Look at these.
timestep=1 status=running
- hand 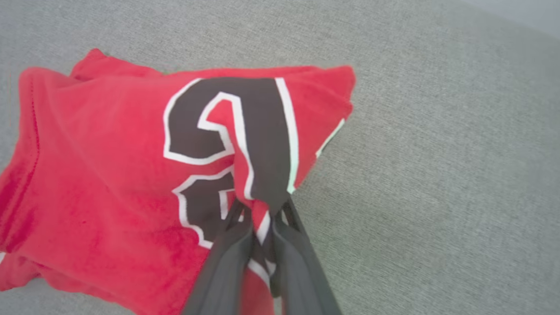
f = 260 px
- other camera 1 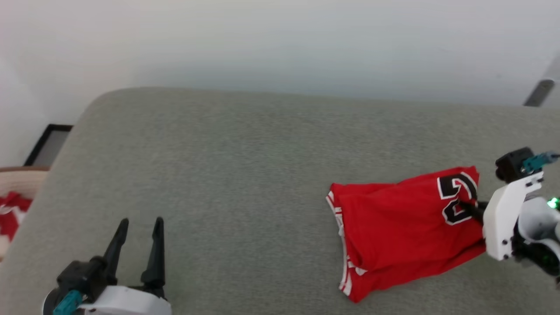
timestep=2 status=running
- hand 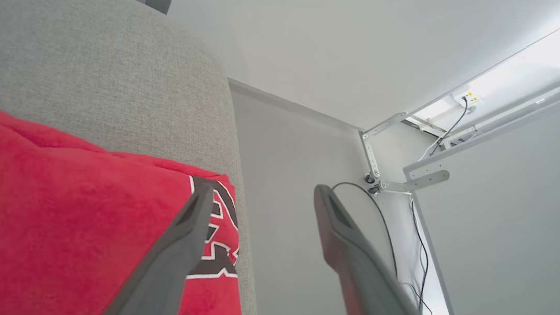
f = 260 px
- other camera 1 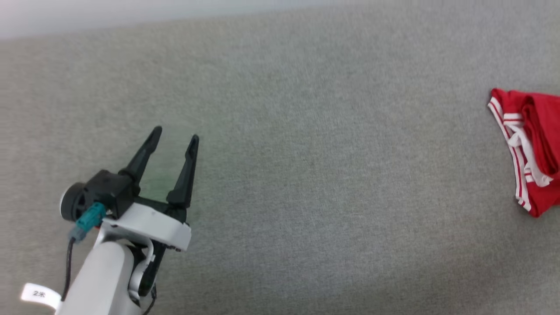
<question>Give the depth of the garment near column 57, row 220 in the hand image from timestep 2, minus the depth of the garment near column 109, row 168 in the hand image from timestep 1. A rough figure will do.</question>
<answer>3cm</answer>
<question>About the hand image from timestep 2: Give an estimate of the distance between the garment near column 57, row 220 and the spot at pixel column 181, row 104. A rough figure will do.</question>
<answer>roughly 18cm</answer>
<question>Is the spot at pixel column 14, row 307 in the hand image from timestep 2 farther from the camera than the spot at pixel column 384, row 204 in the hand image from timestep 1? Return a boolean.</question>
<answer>false</answer>
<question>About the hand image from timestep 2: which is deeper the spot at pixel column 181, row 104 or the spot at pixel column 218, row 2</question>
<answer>the spot at pixel column 218, row 2</answer>
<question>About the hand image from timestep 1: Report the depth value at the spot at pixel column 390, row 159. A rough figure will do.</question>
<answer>roughly 19cm</answer>
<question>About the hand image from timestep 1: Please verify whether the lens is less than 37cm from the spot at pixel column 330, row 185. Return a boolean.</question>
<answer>true</answer>
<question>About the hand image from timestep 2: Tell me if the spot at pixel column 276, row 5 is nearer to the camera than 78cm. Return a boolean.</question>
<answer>true</answer>
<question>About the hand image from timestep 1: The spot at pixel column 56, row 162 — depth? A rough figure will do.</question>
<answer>roughly 14cm</answer>
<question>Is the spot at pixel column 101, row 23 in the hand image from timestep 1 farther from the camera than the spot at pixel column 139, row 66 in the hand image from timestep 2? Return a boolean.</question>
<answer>false</answer>
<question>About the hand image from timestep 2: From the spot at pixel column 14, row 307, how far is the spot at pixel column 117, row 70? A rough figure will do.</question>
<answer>roughly 21cm</answer>
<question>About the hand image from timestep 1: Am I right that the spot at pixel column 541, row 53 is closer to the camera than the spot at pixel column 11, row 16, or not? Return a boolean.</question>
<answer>false</answer>
